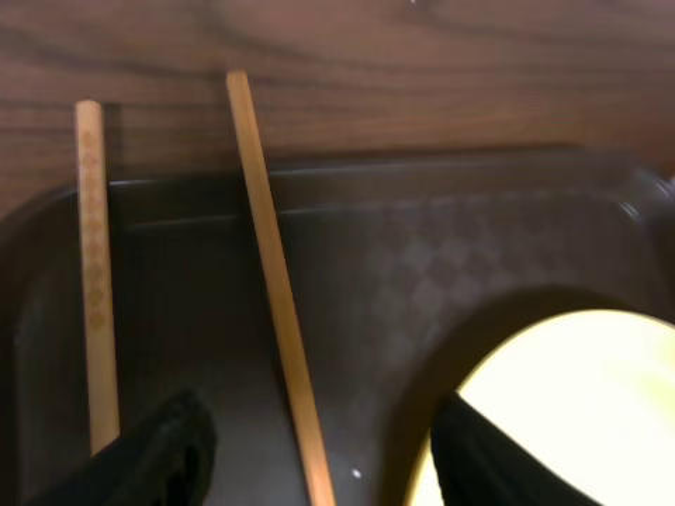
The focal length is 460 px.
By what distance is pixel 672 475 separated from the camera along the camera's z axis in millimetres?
188

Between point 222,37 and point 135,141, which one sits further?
point 222,37

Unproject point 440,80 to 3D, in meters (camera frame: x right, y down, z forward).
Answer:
(0.048, -0.081, 0.216)

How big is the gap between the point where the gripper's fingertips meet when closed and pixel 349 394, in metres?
0.068

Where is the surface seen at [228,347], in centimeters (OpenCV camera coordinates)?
(-3.7, 3.2, 15.2)

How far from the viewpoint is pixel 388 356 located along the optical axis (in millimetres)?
168

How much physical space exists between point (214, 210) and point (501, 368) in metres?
0.117

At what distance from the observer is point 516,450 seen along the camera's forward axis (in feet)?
0.228

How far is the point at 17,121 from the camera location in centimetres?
15.4

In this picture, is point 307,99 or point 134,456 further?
point 307,99

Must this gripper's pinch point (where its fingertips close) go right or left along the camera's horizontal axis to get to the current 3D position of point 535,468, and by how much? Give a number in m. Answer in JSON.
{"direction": "right", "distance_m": 0.032}

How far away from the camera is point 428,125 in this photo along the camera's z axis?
0.206m

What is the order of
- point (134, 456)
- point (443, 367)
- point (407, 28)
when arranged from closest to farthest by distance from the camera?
point (134, 456) → point (443, 367) → point (407, 28)

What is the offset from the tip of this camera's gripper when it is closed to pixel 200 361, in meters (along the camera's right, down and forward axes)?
(-0.040, 0.002, 0.053)

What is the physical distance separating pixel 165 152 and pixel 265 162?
0.037 meters

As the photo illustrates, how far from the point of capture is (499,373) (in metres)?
0.164

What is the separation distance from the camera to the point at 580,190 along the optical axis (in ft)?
0.720

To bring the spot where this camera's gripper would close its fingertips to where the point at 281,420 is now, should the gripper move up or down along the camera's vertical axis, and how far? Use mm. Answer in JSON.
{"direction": "down", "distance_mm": 22}

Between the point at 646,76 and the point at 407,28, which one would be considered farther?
the point at 646,76

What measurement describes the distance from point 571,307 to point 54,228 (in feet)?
0.666

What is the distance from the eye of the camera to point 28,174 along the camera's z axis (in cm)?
14.9

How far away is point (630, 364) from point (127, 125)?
0.220 m

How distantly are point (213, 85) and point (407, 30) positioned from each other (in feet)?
0.324

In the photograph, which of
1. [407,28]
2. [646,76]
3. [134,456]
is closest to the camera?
[134,456]

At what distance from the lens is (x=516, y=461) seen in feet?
0.216

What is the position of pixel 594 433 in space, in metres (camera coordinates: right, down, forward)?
(0.101, 0.071, 0.183)

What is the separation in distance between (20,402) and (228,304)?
6.7cm
